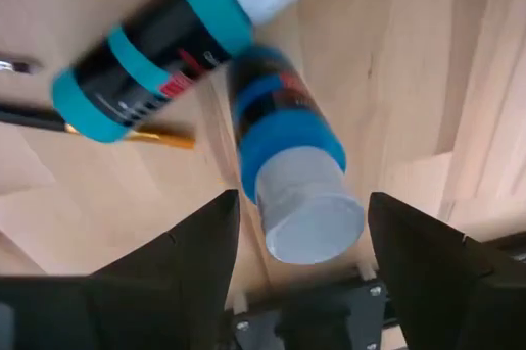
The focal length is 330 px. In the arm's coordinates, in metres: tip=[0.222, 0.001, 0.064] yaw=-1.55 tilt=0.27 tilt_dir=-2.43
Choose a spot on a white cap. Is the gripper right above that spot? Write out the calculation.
White cap: at (313, 214)
Spot straight below the gripper: (272, 124)
Gap right in the picture ~ -0.006 m (as if seen from straight overhead; perspective puts the point's pixel right of the landing spot)
Gap up in the picture ~ 0.022 m (as if seen from straight overhead; perspective puts the point's pixel below the landing spot)
Picture right, in the arm's axes = (cos(yaw), sin(yaw)) = (cos(-1.55), sin(-1.55)) = (0.021, -1.000)
Picture up, in the arm's axes = (-sin(yaw), cos(yaw)) = (1.000, 0.021)
Move = gap right * picture right + gap up * picture up = -0.006 * (0.021, -1.000) + 0.022 * (1.000, 0.021) = (0.022, 0.006) m
Target = tip + move = (0.222, 0.001) + (0.022, 0.006) = (0.244, 0.007) m
Length of the move = sqrt(0.022**2 + 0.006**2) = 0.023 m
Lined up (within 0.02 m)? 0.023 >= 0.02, so no
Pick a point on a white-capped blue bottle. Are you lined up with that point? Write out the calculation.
White-capped blue bottle: at (190, 31)
Spot straight below the gripper: (272, 124)
Gap right in the picture ~ -0.034 m
Gap up in the picture ~ 0.054 m
Picture right, in the arm's axes = (cos(yaw), sin(yaw)) = (cos(-1.55), sin(-1.55)) = (0.021, -1.000)
Picture up, in the arm's axes = (-sin(yaw), cos(yaw)) = (1.000, 0.021)
Move = gap right * picture right + gap up * picture up = -0.034 * (0.021, -1.000) + 0.054 * (1.000, 0.021) = (0.053, 0.035) m
Target = tip + move = (0.222, 0.001) + (0.053, 0.035) = (0.275, 0.036) m
Length of the move = sqrt(0.053**2 + 0.035**2) = 0.064 m
Lined up (within 0.02 m)? 0.064 >= 0.02, so no
